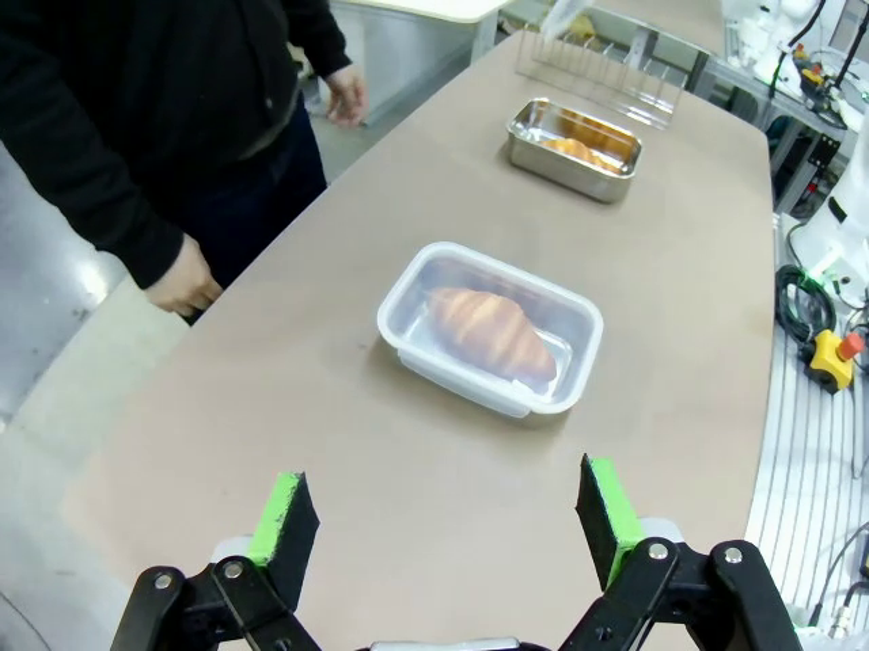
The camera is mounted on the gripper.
Q1. how long is the container seen at x=565, y=319 actually, not in the image
A1. roughly 20 cm

Q2. For this image, determine the depth of the croissant seen at x=481, y=326.
A2. roughly 46 cm

Q3. Hey, how wide's the container seen at x=565, y=319?
A3. roughly 13 cm

Q4. Depth of the container seen at x=565, y=319 from the viewer?
A4. roughly 47 cm

